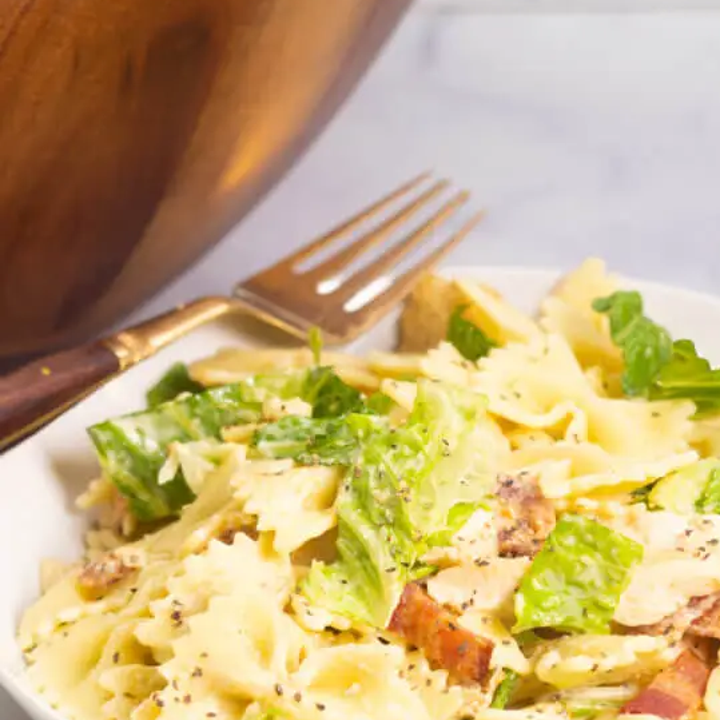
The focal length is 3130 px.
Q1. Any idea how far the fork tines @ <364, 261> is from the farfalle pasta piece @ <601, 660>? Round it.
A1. about 21 cm

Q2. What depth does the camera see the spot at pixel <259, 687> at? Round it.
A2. about 67 cm

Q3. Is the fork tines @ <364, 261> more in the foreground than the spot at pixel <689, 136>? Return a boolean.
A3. true

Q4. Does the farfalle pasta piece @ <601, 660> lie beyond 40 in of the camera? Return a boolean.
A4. false

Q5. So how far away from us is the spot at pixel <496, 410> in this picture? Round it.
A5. about 75 cm

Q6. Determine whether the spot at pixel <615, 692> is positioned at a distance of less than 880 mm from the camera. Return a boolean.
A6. true

